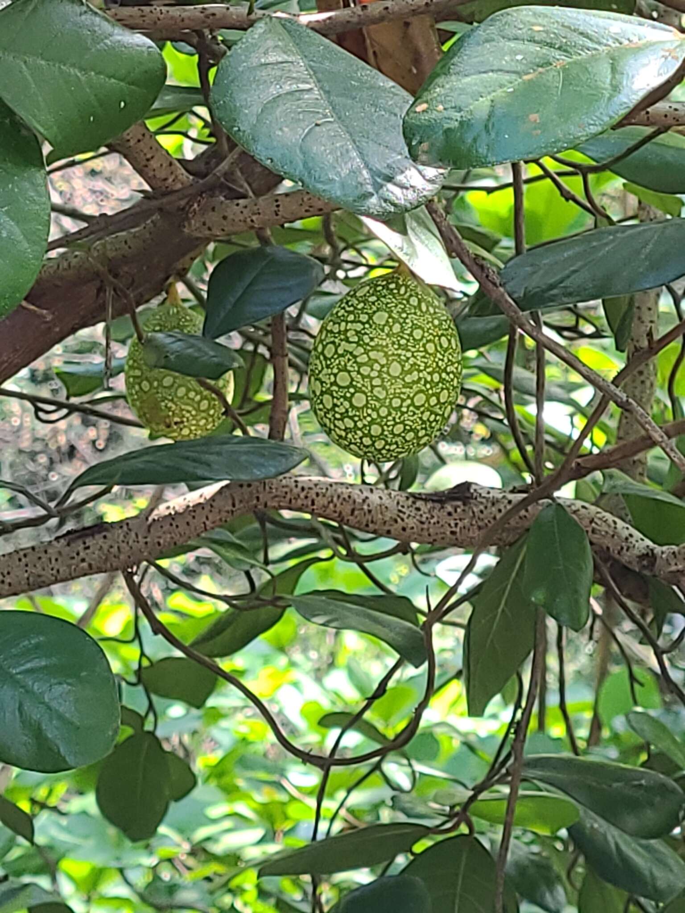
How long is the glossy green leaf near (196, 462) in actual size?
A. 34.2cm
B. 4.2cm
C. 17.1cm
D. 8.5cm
D.
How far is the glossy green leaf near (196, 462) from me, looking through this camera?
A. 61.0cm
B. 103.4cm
A.
